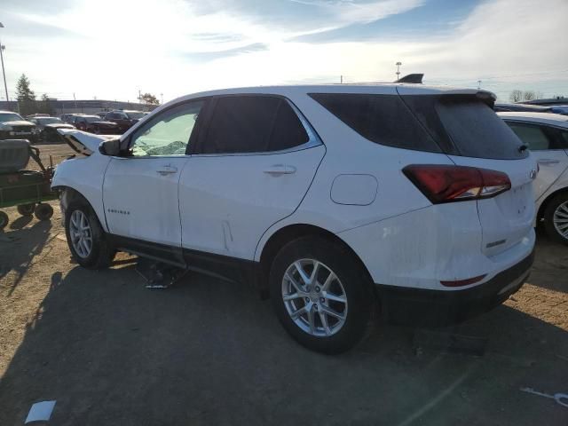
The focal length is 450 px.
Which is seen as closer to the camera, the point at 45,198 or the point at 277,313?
the point at 277,313

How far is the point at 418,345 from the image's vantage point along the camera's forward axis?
3.20m

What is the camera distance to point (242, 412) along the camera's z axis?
8.68 feet

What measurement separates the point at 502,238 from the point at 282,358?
165 centimetres

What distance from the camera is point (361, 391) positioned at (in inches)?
110

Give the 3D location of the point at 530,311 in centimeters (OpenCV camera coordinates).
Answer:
(206, 83, 379)

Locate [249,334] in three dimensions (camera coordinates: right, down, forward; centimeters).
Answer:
(-27, 95, 356)

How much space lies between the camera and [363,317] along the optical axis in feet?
9.52

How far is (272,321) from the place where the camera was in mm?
3764

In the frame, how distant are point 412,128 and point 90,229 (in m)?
3.65

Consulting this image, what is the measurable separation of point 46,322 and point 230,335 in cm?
160

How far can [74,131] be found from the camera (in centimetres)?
509

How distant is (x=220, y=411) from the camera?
2.65m

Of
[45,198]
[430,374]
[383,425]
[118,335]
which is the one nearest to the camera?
[383,425]

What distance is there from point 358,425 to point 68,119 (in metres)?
42.8

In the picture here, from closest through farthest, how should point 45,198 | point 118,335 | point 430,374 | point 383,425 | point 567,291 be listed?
point 383,425 < point 430,374 < point 118,335 < point 567,291 < point 45,198

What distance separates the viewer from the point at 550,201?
5.51 meters

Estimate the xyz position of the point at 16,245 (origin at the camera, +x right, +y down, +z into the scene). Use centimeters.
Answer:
(-357, 43, 606)

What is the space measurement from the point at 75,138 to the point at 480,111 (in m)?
4.09

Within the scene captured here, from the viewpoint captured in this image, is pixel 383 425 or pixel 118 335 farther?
pixel 118 335

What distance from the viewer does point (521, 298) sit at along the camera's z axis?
407cm

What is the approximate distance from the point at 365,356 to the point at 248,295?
1478 mm

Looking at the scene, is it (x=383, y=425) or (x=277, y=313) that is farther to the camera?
(x=277, y=313)
